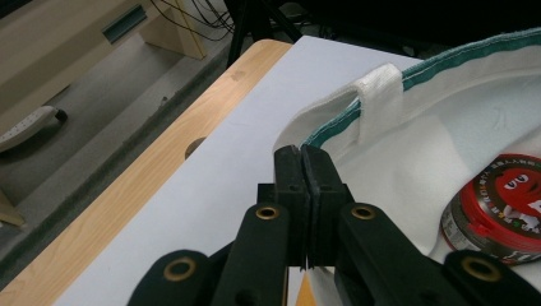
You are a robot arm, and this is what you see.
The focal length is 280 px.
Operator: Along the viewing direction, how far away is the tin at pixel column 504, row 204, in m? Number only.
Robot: 0.175
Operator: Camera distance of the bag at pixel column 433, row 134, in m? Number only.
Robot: 0.183
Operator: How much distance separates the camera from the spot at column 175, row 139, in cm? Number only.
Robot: 41.0
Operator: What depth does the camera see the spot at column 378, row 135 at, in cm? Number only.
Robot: 16.6
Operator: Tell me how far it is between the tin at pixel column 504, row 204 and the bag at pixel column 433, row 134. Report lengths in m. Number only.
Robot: 0.062
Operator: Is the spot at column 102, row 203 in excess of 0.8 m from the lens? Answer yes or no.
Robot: no
